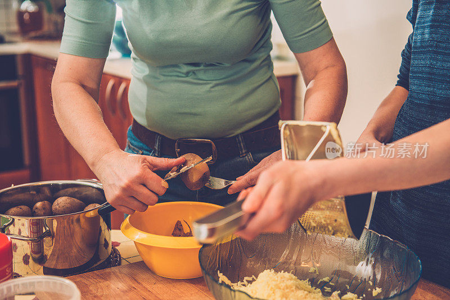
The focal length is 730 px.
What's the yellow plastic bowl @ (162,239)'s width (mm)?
164

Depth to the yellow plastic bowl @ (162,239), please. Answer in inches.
48.9

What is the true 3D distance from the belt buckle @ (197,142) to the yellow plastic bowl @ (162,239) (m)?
0.294

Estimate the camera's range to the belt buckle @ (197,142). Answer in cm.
147.7

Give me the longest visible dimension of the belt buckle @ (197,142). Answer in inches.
3.4

